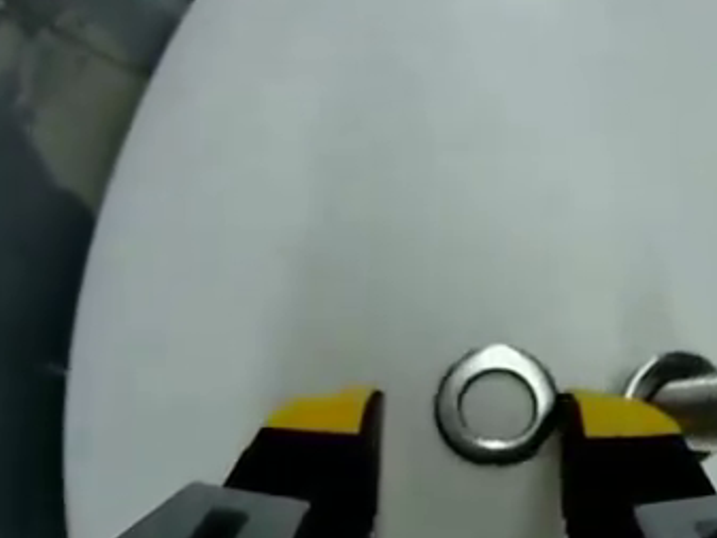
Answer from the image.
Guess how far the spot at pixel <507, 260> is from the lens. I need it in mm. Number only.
134
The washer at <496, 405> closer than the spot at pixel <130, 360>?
yes
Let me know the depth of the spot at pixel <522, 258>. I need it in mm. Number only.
133
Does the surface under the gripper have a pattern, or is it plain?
Plain, with faint shadows
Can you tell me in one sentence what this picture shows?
A gripper with yellow-tipped black fingers is over a pale, curved-edged surface, with a shiny metal ring between its fingers and another metal part at the right edge.
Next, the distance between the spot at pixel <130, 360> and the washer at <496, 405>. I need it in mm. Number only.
128
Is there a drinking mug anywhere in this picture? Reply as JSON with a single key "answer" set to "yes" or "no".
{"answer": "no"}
